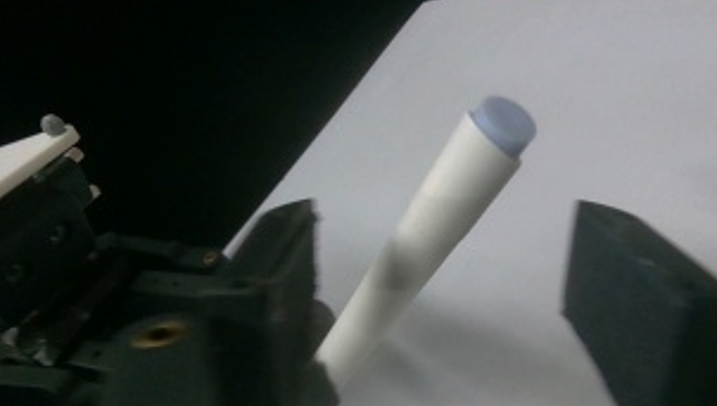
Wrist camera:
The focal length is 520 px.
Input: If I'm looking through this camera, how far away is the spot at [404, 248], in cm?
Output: Around 10.8 centimeters.
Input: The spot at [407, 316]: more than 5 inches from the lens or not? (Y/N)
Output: Y
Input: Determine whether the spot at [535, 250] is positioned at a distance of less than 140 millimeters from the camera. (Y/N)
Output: N
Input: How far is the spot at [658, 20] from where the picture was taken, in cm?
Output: Roughly 30.2 centimeters.
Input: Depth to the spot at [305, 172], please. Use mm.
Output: Estimated at 495 millimeters.
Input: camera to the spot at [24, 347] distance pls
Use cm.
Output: Estimated at 17.7 centimeters.
